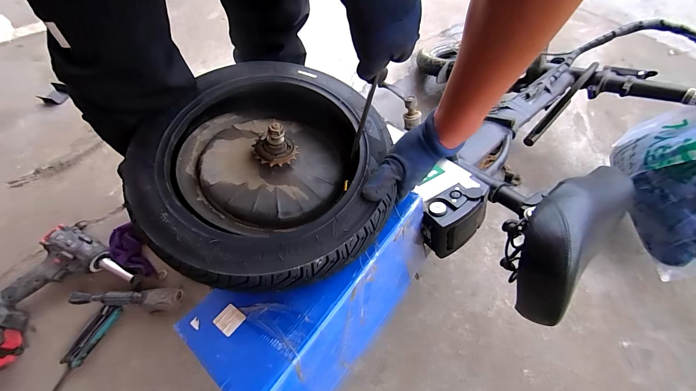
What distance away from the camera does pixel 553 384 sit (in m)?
0.544

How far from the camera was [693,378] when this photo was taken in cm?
52.8

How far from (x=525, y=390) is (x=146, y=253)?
0.804m

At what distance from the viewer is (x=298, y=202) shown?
15.80 inches

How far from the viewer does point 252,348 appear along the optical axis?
1.108 feet

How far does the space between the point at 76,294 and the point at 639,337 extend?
1087 mm

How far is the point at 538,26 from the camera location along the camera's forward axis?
0.800 ft

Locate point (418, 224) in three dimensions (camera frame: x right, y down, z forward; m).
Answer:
(0.115, 0.047, 0.481)

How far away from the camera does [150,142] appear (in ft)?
1.235

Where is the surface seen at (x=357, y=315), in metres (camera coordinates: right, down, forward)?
(0.013, 0.164, 0.403)

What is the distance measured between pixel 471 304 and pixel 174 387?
1.918 ft

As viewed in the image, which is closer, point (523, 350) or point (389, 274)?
point (389, 274)

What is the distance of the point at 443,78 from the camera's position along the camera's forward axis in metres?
0.860

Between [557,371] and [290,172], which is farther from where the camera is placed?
[557,371]

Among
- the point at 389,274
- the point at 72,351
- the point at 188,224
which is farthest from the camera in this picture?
the point at 72,351

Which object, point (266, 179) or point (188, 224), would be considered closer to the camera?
point (188, 224)

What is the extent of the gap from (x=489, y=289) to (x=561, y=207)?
0.347 m

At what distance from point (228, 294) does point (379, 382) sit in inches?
13.23

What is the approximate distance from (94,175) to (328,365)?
74.8cm

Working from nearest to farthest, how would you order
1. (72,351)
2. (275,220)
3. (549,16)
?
(549,16) → (275,220) → (72,351)

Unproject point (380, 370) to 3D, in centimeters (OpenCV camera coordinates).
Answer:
(6.0, 32.9, 55.5)

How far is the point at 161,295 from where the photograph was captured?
0.588 meters

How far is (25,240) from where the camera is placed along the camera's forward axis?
0.642 m
